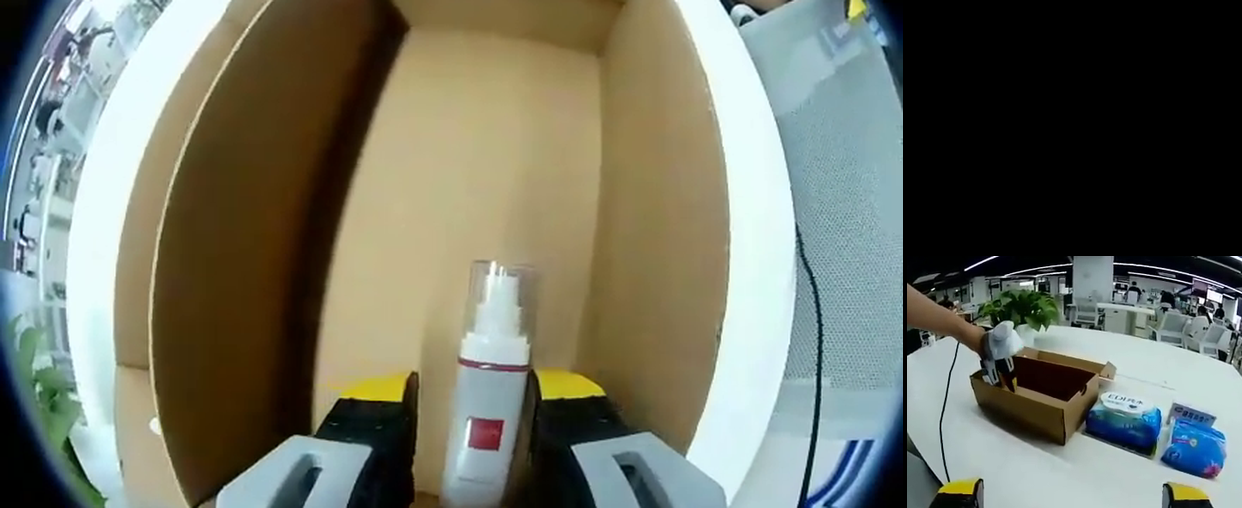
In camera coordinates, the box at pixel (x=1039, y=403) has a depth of 31 cm.
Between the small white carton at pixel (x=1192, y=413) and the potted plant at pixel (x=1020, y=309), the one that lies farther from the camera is the potted plant.
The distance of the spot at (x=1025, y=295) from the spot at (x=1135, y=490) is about 80 cm.
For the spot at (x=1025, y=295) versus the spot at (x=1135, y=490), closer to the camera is the spot at (x=1135, y=490).
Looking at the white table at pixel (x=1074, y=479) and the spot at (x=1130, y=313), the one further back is the spot at (x=1130, y=313).
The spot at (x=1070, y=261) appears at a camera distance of 490 cm.
